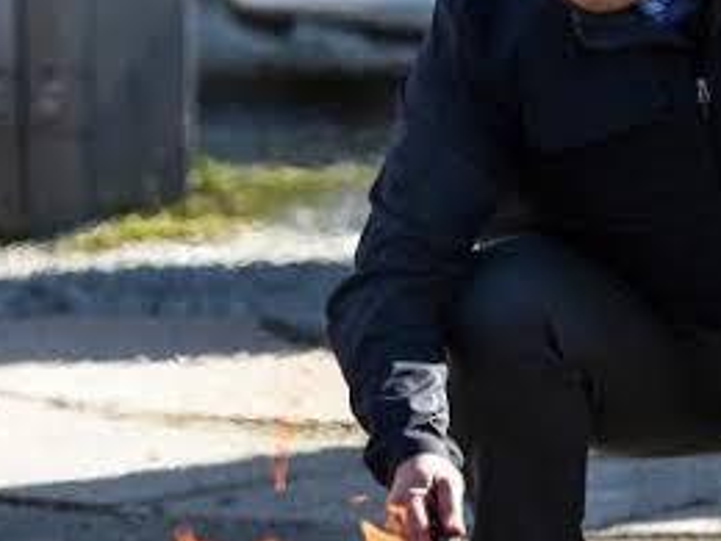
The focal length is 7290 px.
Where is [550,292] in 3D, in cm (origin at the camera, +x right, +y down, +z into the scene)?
(26, 3, 991)

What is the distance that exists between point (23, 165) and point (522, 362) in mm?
8746

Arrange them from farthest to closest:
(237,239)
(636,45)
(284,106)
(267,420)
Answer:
1. (284,106)
2. (237,239)
3. (267,420)
4. (636,45)

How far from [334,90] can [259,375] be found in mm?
9515

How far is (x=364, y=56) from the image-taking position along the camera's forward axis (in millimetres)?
25345

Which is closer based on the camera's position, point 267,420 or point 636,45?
point 636,45

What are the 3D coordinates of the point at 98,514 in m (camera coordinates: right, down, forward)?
(-0.46, 0.43, 12.83)

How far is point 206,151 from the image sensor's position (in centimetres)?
2163

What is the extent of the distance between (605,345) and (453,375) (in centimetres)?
22

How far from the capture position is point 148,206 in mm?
18828

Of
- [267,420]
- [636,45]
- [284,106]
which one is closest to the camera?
[636,45]

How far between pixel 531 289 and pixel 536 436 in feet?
0.73

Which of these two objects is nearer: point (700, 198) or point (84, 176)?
point (700, 198)

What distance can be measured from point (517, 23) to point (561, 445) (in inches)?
22.5

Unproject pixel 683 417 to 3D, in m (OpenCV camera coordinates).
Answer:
(0.46, 0.21, 10.31)

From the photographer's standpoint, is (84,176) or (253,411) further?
(84,176)

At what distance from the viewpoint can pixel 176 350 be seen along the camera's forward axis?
15569 mm

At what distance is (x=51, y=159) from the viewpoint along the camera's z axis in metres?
18.5

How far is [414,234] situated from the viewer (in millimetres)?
9742

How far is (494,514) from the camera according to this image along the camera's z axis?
32.3 feet

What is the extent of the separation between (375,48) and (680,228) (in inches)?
602

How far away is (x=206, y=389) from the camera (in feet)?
48.5

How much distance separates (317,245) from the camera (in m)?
18.0
